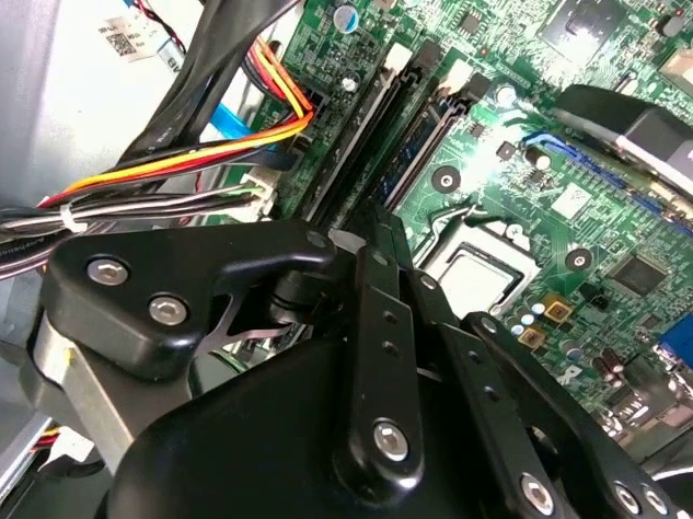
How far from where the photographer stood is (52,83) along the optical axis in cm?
18.3

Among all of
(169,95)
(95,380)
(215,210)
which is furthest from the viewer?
(215,210)

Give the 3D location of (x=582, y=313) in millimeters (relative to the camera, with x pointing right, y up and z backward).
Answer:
(117, -27, -214)

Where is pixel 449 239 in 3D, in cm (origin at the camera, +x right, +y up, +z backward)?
(4.5, 0.9, -19.0)

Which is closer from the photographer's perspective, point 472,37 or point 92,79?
point 472,37

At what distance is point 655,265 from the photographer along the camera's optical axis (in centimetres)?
19.9

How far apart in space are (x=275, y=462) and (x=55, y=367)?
0.046m

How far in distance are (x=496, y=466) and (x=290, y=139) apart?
122 millimetres

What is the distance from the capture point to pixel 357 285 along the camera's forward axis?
0.345 feet

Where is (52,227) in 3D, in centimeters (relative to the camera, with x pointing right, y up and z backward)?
(-9.1, 1.0, -13.2)

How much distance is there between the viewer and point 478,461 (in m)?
0.072

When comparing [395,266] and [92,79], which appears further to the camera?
[92,79]

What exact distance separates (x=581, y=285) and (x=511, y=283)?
3.6cm

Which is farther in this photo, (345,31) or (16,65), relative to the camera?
(16,65)

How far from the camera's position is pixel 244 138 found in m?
0.132

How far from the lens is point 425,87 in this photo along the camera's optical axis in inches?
6.32

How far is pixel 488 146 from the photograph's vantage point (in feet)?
0.571

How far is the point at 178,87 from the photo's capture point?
112 mm

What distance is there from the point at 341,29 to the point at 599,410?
0.241 m

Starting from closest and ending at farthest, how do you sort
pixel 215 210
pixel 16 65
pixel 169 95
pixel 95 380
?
pixel 95 380, pixel 169 95, pixel 215 210, pixel 16 65

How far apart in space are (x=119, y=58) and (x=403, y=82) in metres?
0.091

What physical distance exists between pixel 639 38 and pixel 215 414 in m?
0.184

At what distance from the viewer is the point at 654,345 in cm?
22.2
